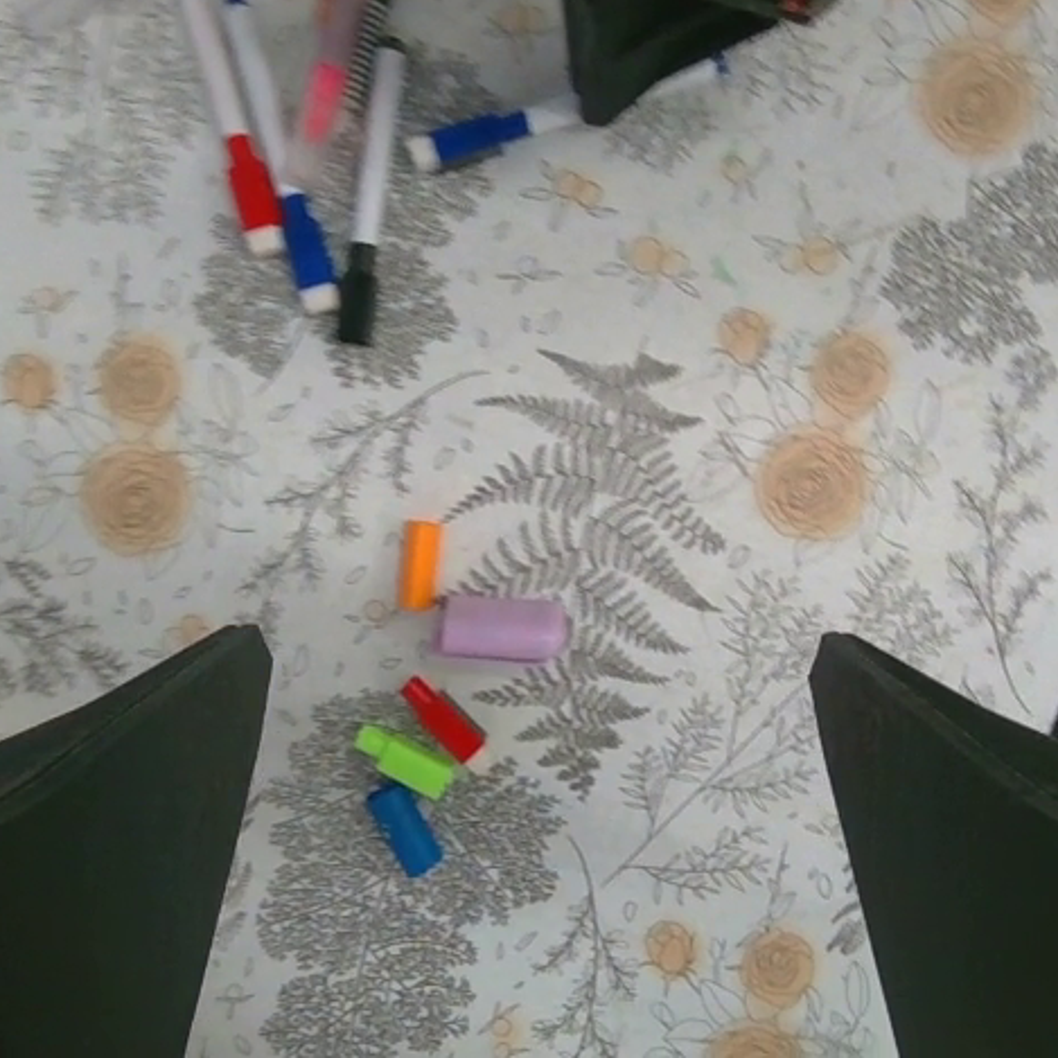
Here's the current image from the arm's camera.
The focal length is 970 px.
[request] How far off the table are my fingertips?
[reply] Roughly 193 mm
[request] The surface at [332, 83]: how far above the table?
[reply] Roughly 18 mm
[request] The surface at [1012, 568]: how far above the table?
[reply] Roughly 0 mm
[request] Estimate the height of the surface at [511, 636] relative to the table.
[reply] Roughly 20 mm
